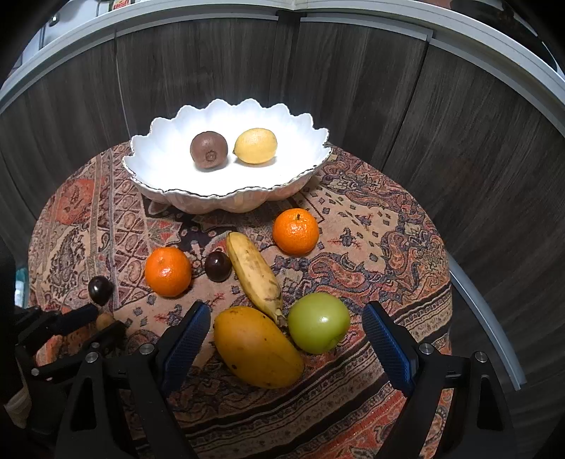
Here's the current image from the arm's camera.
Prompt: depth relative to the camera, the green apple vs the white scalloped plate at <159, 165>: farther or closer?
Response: Closer.

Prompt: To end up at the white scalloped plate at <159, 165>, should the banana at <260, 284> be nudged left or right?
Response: Left.

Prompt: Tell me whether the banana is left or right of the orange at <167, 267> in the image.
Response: Right.

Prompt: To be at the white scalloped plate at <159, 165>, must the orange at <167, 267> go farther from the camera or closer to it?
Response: Farther.

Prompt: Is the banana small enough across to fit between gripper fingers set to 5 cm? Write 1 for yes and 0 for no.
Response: 1

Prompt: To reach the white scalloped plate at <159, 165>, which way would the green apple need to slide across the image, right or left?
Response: Left.

